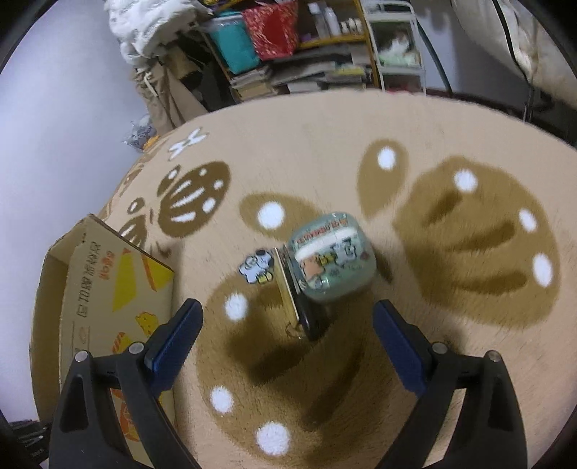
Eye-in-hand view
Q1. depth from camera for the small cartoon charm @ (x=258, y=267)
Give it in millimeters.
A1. 176 millimeters

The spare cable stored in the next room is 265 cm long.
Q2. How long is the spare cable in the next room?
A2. The spare cable is 265 cm long.

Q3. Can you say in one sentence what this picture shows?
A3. A pale green round case with a cartoon print sits on a brown patterned cloth next to a narrow item with a dark end, with two dark gripper fingers in front and a printed cardboard box on the left.

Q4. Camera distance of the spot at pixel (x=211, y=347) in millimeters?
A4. 155 millimeters

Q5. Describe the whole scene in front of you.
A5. My two dark gripper fingers reach over a surface covered with a tan cloth that has brown patches and white dots. A round pale green case with a cartoon print lies in the middle, beside a narrow item with a dark end and a small white and blue cartoon charm. An open cardboard box with yellow and red printing stands on the left, and shelves with assorted items are in the background.

